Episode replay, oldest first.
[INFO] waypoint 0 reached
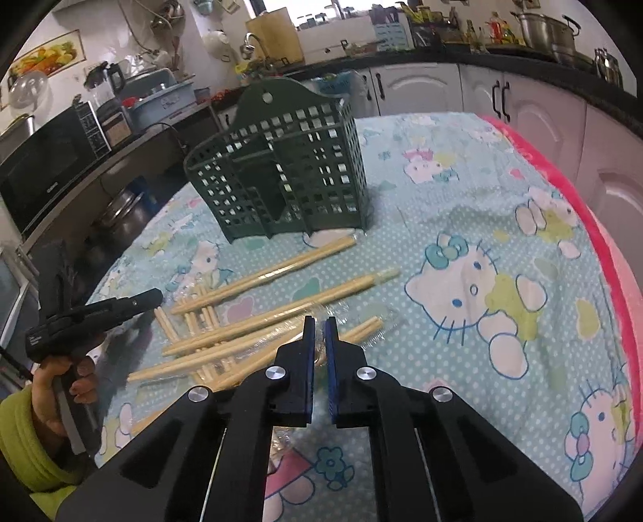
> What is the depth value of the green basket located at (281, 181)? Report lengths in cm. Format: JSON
{"value_cm": 21.8}
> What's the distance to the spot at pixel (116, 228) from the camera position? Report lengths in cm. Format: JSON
{"value_cm": 68.1}
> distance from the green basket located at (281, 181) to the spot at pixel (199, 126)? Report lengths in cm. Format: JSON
{"value_cm": 135.5}
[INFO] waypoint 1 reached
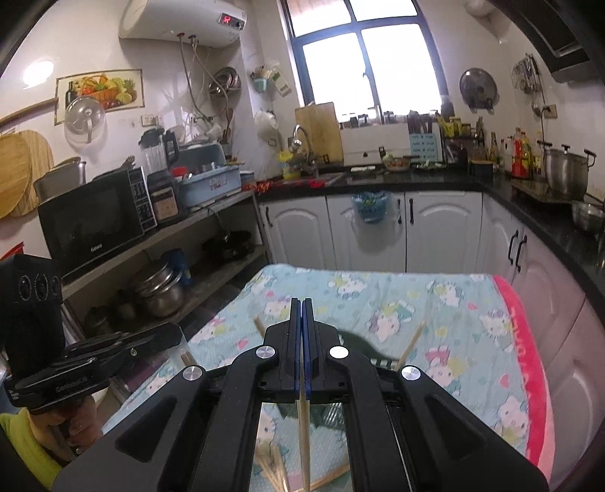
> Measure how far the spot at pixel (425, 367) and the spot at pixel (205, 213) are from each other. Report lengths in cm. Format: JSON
{"value_cm": 101.6}
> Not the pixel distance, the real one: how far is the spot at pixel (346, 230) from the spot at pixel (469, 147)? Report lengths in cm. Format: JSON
{"value_cm": 98.8}
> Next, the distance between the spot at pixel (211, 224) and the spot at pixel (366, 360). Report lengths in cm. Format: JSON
{"value_cm": 157.1}
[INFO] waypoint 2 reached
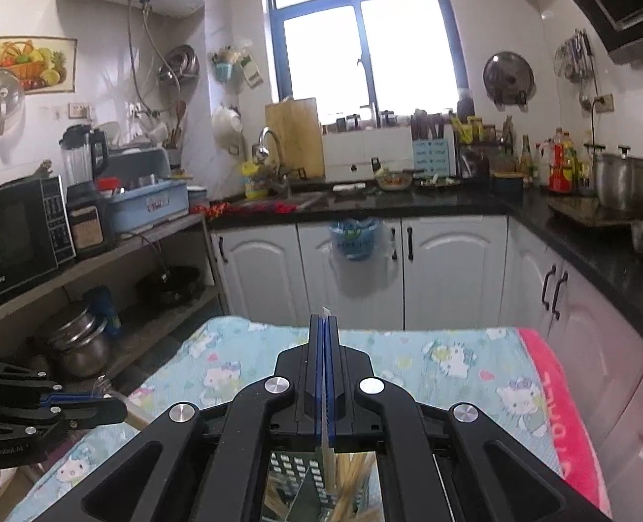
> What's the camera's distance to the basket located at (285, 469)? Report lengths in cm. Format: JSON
{"value_cm": 26.1}
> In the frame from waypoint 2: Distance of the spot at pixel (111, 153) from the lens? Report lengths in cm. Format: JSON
{"value_cm": 93.7}
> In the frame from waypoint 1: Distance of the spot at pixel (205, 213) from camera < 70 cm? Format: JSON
{"value": false}
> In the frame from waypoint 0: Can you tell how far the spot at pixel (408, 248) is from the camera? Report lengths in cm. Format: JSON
{"value_cm": 20.2}
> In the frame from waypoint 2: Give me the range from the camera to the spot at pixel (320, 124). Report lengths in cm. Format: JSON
{"value_cm": 155.3}
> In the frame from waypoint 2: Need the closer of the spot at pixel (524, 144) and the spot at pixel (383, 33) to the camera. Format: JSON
{"value": "spot at pixel (524, 144)"}
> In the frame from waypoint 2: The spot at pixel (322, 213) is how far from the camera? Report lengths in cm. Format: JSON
{"value_cm": 113.5}
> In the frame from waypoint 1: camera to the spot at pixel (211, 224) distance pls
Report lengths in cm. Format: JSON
{"value_cm": 150.1}
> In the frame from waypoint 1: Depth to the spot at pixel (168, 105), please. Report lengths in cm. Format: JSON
{"value_cm": 106.7}
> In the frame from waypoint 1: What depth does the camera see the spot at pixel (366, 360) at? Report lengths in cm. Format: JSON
{"value_cm": 7.6}
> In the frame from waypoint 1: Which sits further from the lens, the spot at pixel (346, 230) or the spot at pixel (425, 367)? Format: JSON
{"value": "spot at pixel (346, 230)"}
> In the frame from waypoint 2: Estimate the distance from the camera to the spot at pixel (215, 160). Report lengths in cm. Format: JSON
{"value_cm": 148.8}
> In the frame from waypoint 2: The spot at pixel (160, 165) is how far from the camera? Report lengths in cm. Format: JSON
{"value_cm": 120.3}
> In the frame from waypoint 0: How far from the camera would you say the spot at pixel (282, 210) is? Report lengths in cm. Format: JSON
{"value_cm": 26.2}
